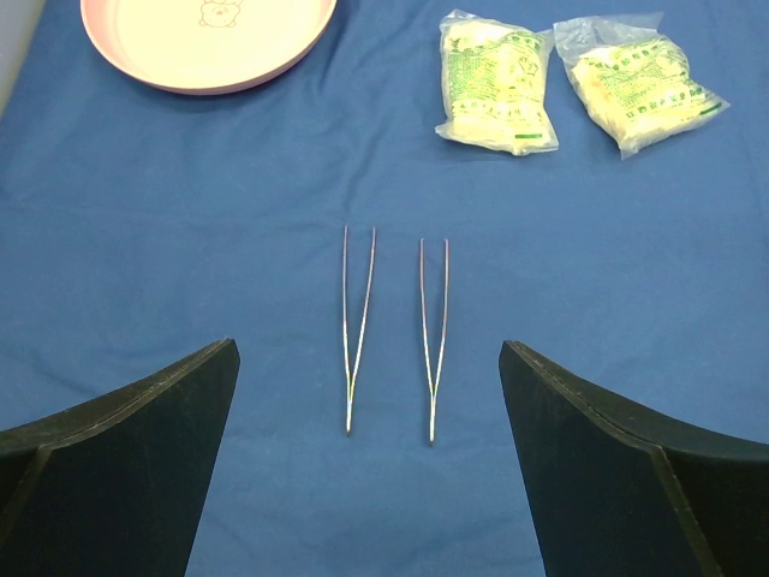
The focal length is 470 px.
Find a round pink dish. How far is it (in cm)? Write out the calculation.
Position in the image: (188, 47)
Edges: (96, 47), (311, 47)
Apparent size = 311 - 96 = 215 px
True size ≈ 16.5 cm
Depth = focal length · true size / apparent size = 470 · 16.5 / 215 = 36.1 cm
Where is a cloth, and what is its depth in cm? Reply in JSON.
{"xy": [172, 222], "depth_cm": 33.0}
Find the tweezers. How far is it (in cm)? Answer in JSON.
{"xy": [351, 373], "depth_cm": 29.6}
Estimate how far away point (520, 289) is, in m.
0.31
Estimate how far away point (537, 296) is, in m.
0.31
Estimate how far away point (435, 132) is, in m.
0.35
